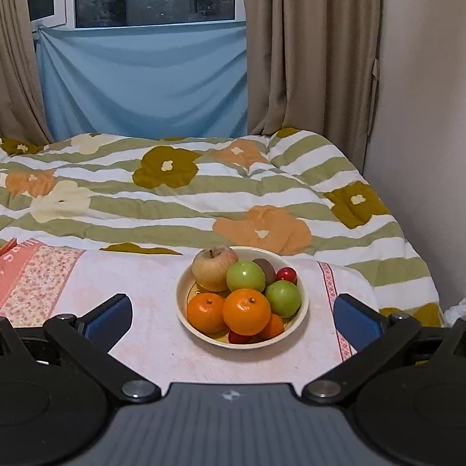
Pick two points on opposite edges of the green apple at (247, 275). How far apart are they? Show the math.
Physical span ≈ 5.4 cm
Edges: (226, 275), (265, 276)
Span in pixels = √((265 − 226)² + (276 − 275)²) = 39 px
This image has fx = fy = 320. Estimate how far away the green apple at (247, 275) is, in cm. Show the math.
Distance from the camera = focal length × physical span / span in pixels = 320 × 5.4 / 39 = 44.3 cm
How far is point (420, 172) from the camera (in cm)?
103.9
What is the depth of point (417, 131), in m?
1.034
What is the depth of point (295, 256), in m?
0.835
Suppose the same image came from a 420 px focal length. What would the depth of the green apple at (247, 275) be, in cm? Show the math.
Distance from the camera = focal length × physical span / span in pixels = 420 × 5.4 / 39 = 58.2 cm
